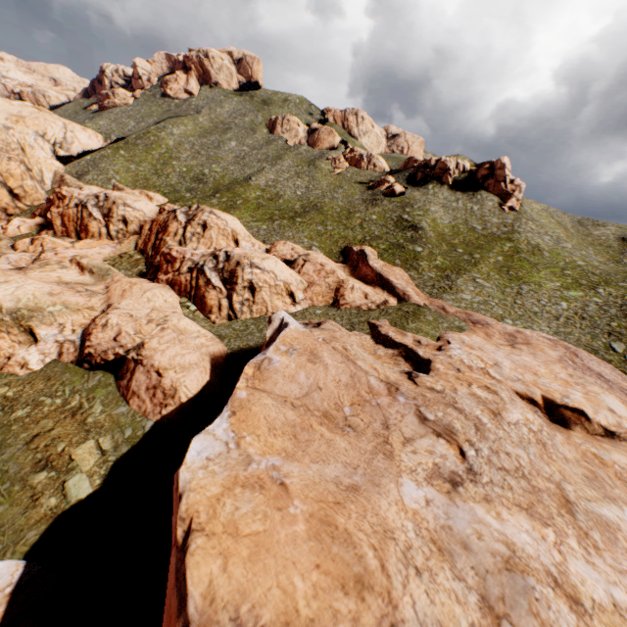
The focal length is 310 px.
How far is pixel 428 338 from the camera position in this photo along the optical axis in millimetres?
32250

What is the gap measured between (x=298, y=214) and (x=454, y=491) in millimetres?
56706

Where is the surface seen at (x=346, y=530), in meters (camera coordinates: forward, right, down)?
(11.59, 1.21, 8.02)

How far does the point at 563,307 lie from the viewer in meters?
38.3

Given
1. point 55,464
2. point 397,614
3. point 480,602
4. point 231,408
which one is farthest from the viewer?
point 55,464

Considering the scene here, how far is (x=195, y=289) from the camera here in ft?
121

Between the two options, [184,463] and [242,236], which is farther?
[242,236]

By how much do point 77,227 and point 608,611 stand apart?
6797 cm

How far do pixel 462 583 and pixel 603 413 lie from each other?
62.4 ft

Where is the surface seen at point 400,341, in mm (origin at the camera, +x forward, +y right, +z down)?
(28562, 7899, 2544)

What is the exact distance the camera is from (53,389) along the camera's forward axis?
26.7m

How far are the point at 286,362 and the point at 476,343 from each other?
786 inches

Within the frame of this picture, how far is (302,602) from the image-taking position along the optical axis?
930 cm

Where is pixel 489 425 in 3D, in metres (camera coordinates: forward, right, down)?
(17.86, 10.02, 6.39)

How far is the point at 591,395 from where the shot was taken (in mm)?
24344

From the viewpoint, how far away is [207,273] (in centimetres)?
3672

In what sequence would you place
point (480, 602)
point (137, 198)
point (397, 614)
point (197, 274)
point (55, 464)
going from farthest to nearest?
point (137, 198)
point (197, 274)
point (55, 464)
point (480, 602)
point (397, 614)

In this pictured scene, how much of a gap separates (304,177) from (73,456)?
72.0 m

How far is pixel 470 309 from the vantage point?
3697cm

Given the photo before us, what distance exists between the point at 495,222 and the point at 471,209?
6447mm

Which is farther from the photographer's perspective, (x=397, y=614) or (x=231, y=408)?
(x=231, y=408)

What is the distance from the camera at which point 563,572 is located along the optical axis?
1244 centimetres

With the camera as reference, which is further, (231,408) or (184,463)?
(231,408)
